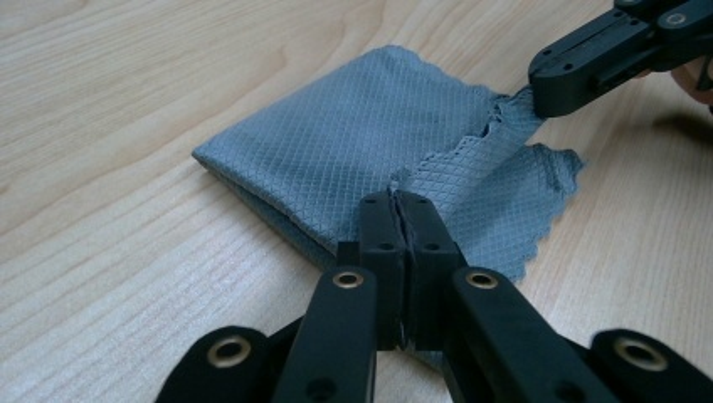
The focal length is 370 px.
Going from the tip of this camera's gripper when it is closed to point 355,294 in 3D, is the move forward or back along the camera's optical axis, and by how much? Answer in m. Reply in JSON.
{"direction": "back", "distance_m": 0.046}

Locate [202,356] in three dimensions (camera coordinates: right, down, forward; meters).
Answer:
(-0.024, 0.024, 0.057)

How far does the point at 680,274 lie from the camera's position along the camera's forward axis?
0.504ft

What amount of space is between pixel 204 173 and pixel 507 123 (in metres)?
0.119

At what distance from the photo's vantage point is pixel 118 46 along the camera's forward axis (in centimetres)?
17.9

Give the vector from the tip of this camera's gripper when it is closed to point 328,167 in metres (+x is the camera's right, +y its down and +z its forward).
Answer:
(-0.020, -0.020, 0.020)

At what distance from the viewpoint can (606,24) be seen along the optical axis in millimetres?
138

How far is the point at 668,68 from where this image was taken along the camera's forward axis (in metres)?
0.135

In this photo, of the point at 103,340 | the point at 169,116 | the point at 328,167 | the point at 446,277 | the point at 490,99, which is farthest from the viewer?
the point at 490,99

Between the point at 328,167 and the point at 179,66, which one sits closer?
the point at 328,167

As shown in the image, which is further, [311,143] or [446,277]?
[311,143]

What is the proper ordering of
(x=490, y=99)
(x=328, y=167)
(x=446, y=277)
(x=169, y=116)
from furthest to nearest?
1. (x=490, y=99)
2. (x=169, y=116)
3. (x=328, y=167)
4. (x=446, y=277)

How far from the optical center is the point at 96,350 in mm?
103

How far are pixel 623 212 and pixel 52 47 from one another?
27.9 cm

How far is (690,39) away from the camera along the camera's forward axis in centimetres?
12.6

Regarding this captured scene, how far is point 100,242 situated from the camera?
121 millimetres

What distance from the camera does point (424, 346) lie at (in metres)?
0.078

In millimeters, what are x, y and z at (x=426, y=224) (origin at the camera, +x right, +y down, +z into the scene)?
(17, 5, 88)

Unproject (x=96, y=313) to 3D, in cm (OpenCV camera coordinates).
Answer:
(-7.8, 3.3, 10.9)

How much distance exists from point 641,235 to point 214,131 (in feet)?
0.640

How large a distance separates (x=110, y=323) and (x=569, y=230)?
0.572ft

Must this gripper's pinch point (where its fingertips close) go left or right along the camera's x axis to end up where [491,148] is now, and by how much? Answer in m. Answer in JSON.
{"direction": "right", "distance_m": 0.040}

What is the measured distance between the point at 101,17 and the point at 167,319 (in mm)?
172

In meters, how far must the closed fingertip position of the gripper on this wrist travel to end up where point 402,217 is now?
0.021

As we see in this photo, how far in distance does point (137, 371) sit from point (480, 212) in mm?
128

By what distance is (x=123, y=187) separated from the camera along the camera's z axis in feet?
0.442

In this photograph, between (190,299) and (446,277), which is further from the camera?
(190,299)
